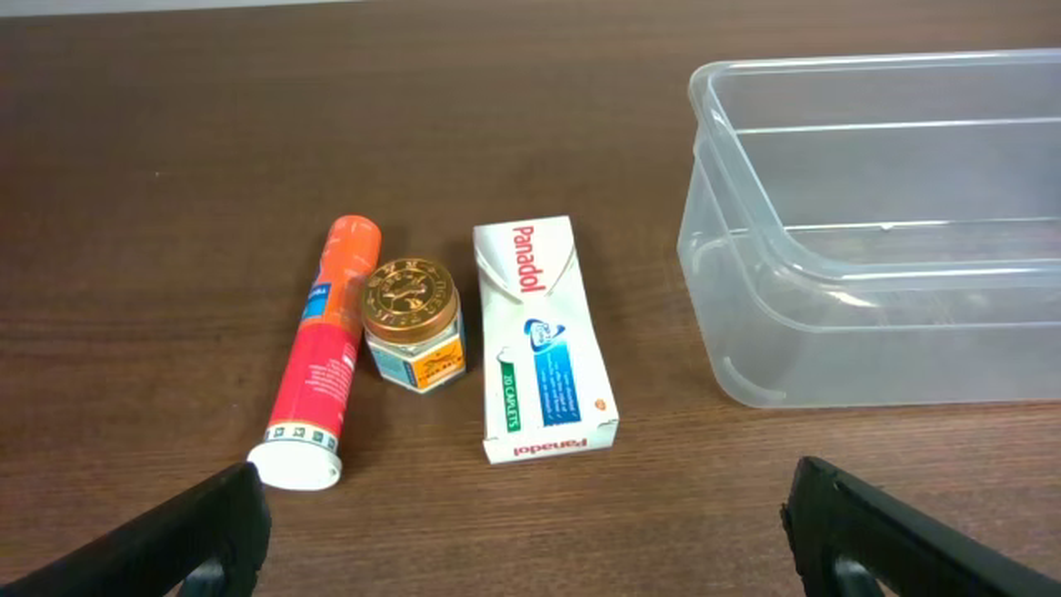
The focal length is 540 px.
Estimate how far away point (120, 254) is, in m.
0.311
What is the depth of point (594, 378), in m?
0.214
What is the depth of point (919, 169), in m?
0.282
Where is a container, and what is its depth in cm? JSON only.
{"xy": [871, 234], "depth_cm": 31.1}
